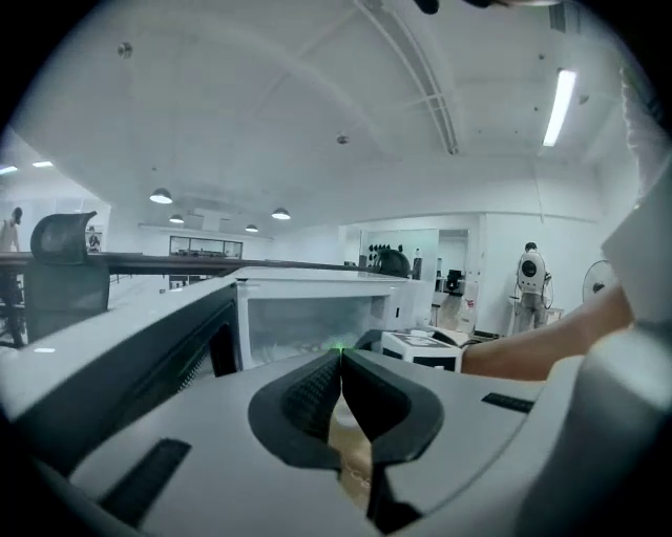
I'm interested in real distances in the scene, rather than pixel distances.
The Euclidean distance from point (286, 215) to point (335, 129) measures 2.5 m.
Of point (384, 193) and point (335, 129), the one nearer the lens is point (335, 129).
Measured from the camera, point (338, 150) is 3.0 m away.
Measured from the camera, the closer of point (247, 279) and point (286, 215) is point (247, 279).
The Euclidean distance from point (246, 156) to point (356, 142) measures 2.5 m.
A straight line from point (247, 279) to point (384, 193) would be 3.8 m long.
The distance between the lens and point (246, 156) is 2.9 m.
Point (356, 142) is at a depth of 2.7 m.
